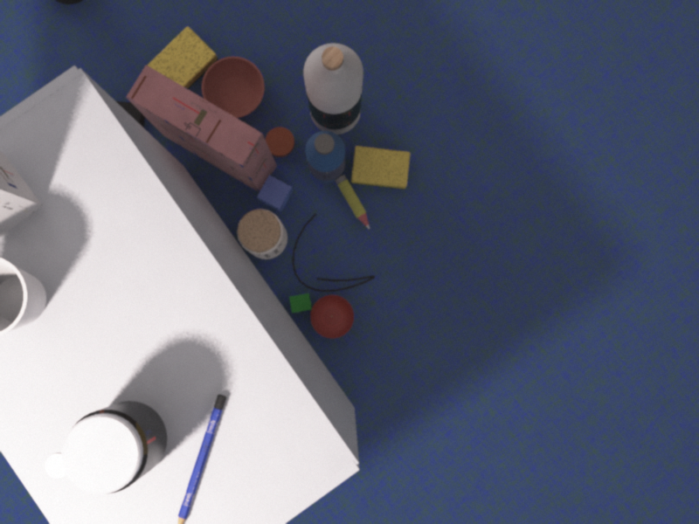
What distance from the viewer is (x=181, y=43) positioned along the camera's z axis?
1547 millimetres

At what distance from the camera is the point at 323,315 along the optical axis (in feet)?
4.859

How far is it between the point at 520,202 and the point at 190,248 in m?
0.770

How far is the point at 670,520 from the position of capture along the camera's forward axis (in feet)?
5.003

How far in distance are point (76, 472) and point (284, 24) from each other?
979 mm

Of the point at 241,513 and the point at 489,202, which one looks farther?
the point at 489,202

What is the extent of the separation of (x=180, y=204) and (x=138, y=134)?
0.498ft

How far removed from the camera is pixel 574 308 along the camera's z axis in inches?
60.95

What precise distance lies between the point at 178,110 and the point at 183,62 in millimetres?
283

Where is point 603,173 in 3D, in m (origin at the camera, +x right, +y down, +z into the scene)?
(0.437, -0.153, 1.563)

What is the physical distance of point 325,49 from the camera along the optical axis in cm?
126.0

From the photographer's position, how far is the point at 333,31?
1579mm

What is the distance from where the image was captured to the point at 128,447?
82.0 centimetres

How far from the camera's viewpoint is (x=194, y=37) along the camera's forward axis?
154.8cm

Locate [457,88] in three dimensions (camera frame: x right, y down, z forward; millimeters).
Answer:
(187, -300, 1573)

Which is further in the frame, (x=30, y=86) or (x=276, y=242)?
(x=30, y=86)

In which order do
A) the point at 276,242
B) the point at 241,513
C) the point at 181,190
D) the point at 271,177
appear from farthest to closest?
the point at 271,177 > the point at 276,242 > the point at 181,190 > the point at 241,513
